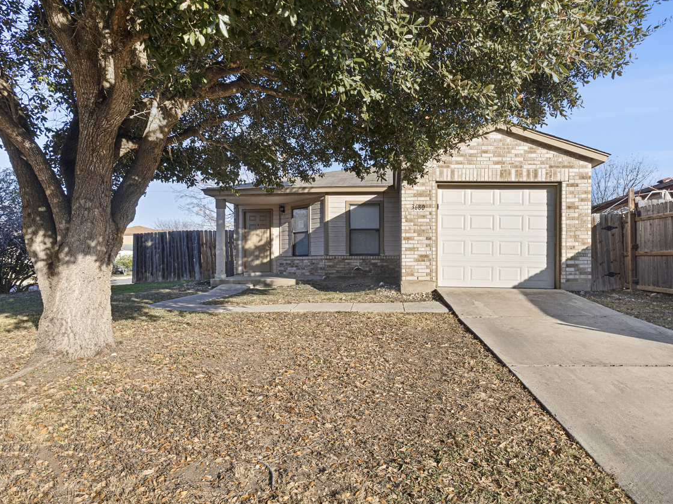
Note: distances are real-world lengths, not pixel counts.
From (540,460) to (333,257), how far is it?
39.7 ft

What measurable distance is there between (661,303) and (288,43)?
8.26 meters

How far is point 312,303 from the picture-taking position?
388 inches

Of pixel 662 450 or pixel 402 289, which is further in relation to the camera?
pixel 402 289

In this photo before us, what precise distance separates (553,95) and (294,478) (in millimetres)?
6738

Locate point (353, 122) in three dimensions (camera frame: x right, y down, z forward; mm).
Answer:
(241, -1760, 6398)

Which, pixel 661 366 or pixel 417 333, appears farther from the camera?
pixel 417 333

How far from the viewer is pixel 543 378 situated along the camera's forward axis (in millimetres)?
4324

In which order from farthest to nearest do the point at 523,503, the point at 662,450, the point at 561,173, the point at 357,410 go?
the point at 561,173
the point at 357,410
the point at 662,450
the point at 523,503

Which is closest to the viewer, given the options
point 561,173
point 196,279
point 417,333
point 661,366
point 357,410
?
point 357,410

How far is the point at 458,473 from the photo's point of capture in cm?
271

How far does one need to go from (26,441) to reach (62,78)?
6002mm

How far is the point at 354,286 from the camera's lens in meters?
13.2

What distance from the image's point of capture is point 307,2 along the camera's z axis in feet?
13.9

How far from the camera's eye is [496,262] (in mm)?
10497

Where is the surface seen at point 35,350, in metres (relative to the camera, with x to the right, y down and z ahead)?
(-3.32, 1.10, 5.46)

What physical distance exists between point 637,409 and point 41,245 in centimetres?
646

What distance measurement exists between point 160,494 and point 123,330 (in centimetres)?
481

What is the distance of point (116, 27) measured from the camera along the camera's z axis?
450 cm

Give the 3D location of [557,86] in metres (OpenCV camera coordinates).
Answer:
(3.31, -2.46, 6.80)

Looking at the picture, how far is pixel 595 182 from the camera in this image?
35.8m

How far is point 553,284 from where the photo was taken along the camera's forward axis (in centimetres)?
1032

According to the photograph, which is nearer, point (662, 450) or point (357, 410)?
point (662, 450)
